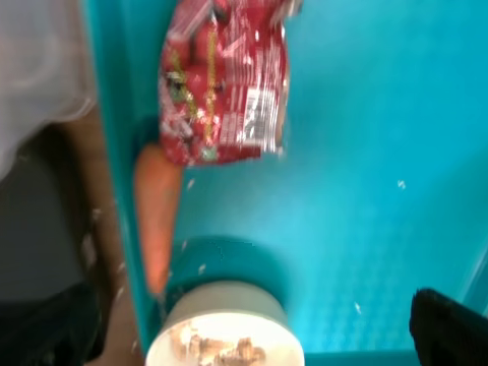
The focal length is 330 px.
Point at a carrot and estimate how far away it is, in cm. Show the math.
Pixel: (159, 173)
Opposite edges: (137, 219), (175, 219)
Span in the image = 175 - 137 = 38 px
Real span: about 2.4 cm
Distance from the camera = focal length * real span / span in the image = 330 * 2.4 / 38 = 20.8 cm
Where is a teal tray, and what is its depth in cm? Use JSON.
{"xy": [393, 207], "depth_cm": 24.7}
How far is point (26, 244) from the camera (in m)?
0.25
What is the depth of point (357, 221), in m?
0.25
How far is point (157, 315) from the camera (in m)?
0.28
